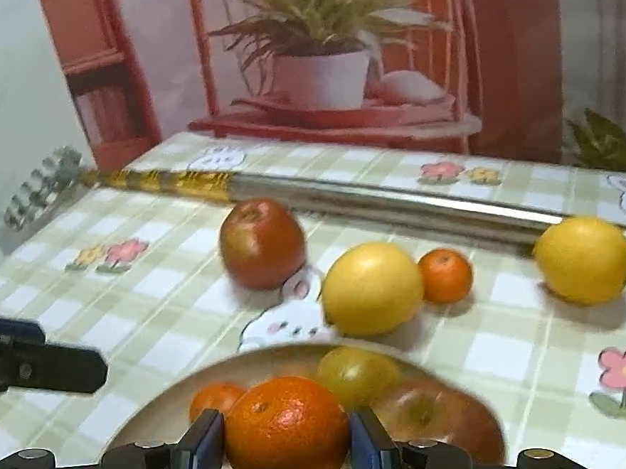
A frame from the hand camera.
Would the large lemon located at x=372, y=290 make it through a 10 centimetres-wide passage?
yes
Give me the depth of the small orange located at x=289, y=428.
12.6 centimetres
